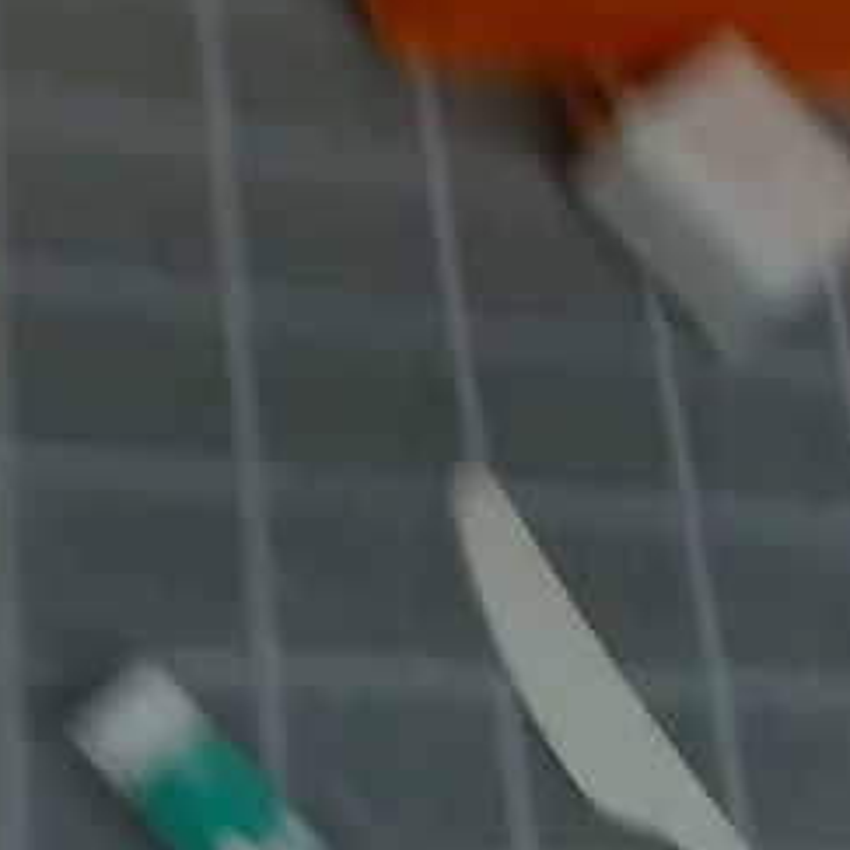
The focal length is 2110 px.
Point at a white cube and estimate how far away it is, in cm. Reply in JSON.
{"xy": [715, 169], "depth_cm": 45.0}
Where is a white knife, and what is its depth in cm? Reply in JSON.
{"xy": [596, 729], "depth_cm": 41.8}
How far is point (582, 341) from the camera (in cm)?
45.3
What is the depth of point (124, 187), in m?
0.418
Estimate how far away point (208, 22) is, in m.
0.445
